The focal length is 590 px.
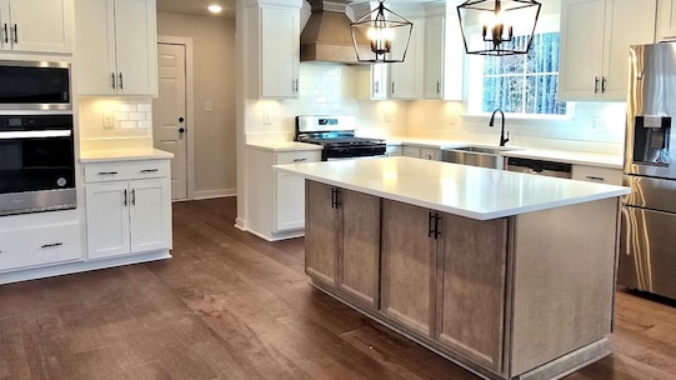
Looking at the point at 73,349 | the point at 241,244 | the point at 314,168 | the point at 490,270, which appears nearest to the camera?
the point at 490,270

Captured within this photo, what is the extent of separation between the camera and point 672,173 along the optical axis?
3.74 meters

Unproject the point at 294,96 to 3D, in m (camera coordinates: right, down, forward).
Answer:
(-0.43, -0.93, 5.90)

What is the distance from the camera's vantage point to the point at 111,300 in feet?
13.1

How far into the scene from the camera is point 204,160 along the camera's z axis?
25.6 ft

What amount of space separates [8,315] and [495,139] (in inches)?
180

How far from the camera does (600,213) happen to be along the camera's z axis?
292 cm

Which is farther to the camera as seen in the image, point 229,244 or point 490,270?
point 229,244

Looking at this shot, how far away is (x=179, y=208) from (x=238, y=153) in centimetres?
158

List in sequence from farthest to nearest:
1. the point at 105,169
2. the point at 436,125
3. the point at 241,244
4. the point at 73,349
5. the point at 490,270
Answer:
the point at 436,125
the point at 241,244
the point at 105,169
the point at 73,349
the point at 490,270

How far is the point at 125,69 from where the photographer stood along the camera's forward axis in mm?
4959

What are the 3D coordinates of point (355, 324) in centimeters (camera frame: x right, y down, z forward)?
(11, 80, 354)

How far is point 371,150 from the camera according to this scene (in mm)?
6005

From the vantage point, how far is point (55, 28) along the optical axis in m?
4.28

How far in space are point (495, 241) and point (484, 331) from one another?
0.44 meters

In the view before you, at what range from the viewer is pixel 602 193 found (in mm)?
2854

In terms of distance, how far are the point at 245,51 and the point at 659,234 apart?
3965 mm

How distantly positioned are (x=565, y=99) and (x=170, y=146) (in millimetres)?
4772

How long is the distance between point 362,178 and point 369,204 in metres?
0.16

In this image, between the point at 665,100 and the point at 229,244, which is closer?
the point at 665,100

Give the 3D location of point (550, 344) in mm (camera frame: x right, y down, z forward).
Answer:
(1018, 739, 2806)

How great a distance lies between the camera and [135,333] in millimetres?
3442

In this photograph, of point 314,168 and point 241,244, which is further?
point 241,244
